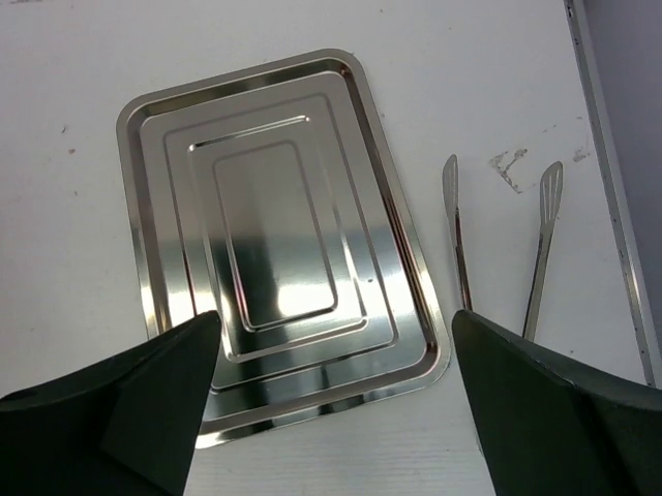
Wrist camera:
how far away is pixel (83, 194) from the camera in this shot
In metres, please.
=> Roughly 0.406 metres.
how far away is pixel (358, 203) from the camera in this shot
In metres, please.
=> Roughly 0.393 metres.
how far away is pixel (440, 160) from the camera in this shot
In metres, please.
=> Roughly 0.402 metres.
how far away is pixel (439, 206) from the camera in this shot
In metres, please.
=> Roughly 0.392 metres.
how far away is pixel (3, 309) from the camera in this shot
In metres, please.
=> Roughly 0.381 metres.
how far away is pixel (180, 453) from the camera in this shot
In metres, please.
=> Roughly 0.109 metres.
